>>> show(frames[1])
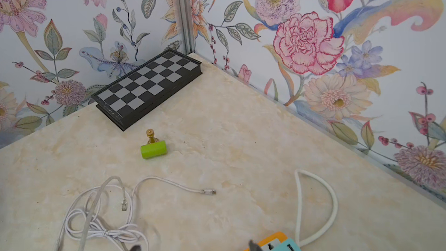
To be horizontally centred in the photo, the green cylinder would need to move right.
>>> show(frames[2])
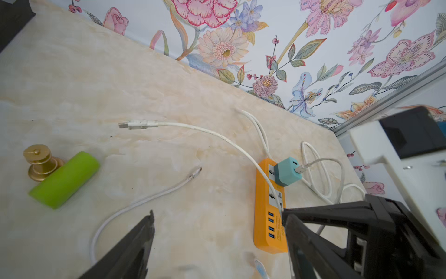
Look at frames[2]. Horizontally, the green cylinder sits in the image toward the left.
